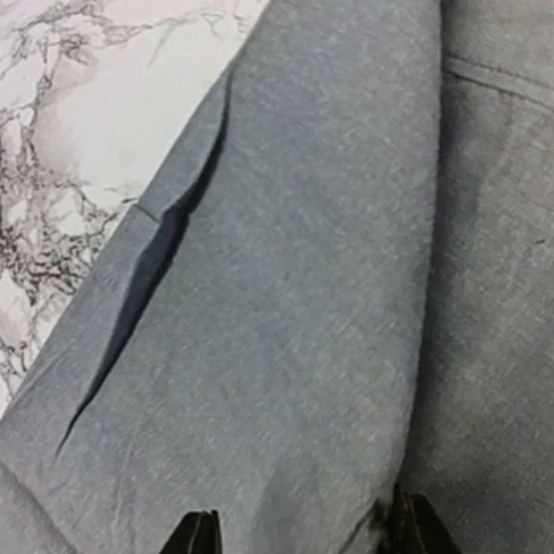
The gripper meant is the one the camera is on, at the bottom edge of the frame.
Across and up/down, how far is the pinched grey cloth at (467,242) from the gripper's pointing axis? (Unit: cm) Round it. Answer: To line the gripper up with the pinched grey cloth at (467,242) in its own frame, it should move 4 cm right and 4 cm up.
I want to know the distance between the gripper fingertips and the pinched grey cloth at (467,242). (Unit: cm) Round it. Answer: The gap between the jaw tips and the pinched grey cloth is about 8 cm.
